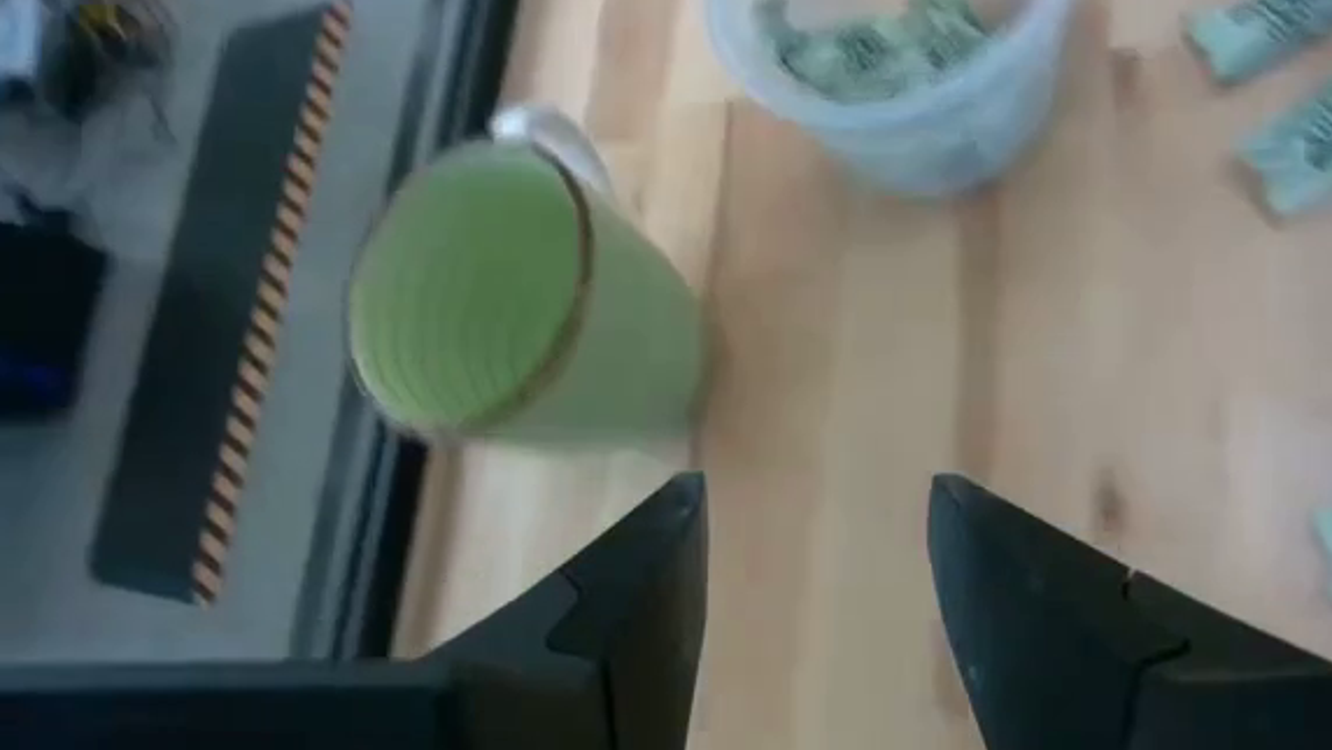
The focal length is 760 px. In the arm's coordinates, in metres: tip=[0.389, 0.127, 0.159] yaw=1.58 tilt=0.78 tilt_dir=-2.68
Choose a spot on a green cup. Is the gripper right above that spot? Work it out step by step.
Green cup: pixel (525, 324)
Spot straight below the gripper: (975, 579)
Gap right in the picture ≈ -0.119 m
Gap up in the picture ≈ 0.077 m
Picture right, in the arm's axes = (cos(yaw), sin(yaw)) = (cos(1.58), sin(1.58)) = (-0.009, 1.000)
Picture up, in the arm's axes = (-sin(yaw), cos(yaw)) = (-1.000, -0.009)
Move = gap right × picture right + gap up × picture up = -0.119 × (-0.009, 1.000) + 0.077 × (-1.000, -0.009) = (-0.076, -0.120) m
Goal = tip + move = (0.389, 0.127) + (-0.076, -0.120) = (0.313, 0.007) m
Length of the move = √((-0.076)² + (-0.120)²) = 0.142 m
Lined up (within 0.02 m)? 0.142 ≥ 0.02, so no
